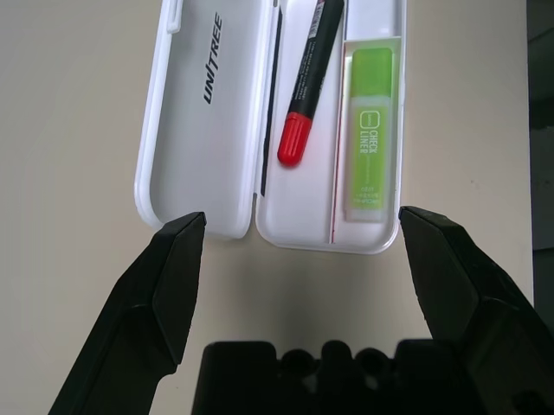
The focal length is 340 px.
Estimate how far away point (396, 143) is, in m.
0.209
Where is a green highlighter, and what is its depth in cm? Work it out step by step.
Location: (370, 129)
Endpoints: (348, 133), (390, 135)
Apparent size = sqrt((390 - 348)**2 + (135 - 133)**2) = 42 px
True size ~ 2.5 cm
Distance = focal length * true size / apparent size = 340 * 2.5 / 42 = 20.2 cm
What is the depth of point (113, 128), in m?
0.265
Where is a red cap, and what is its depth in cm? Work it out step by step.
Location: (297, 124)
Endpoints: (286, 166), (301, 115)
Apparent size = sqrt((301 - 286)**2 + (166 - 115)**2) = 53 px
True size ~ 3.4 cm
Distance = focal length * true size / apparent size = 340 * 3.4 / 53 = 21.8 cm
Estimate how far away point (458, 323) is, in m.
0.082
